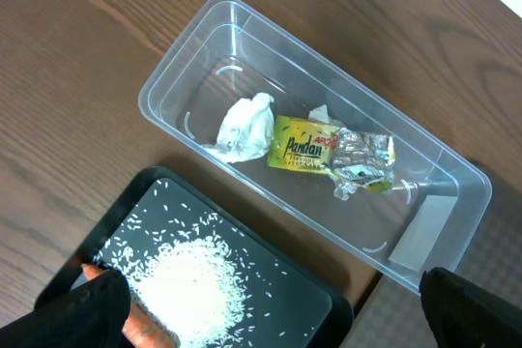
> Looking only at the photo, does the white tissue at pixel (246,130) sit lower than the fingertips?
no
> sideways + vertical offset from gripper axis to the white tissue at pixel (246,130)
left 28 mm; down 31 mm
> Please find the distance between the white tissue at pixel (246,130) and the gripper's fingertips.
245 mm
